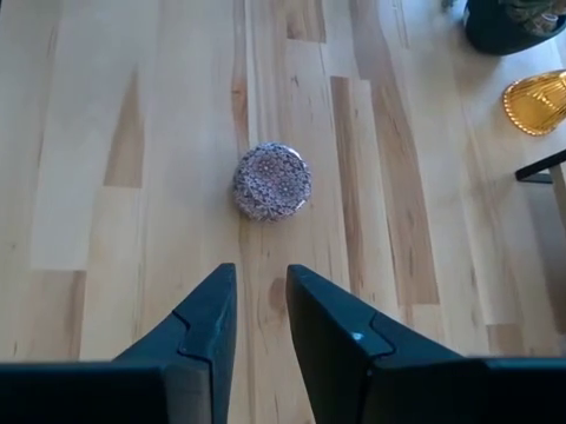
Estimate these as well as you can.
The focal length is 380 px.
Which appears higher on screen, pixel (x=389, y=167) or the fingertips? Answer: pixel (x=389, y=167)
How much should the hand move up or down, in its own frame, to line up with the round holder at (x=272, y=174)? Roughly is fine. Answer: down by 24 mm
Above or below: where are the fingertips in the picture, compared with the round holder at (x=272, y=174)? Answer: below
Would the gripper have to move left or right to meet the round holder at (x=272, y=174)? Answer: right
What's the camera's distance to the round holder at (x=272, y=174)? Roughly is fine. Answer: 307 mm
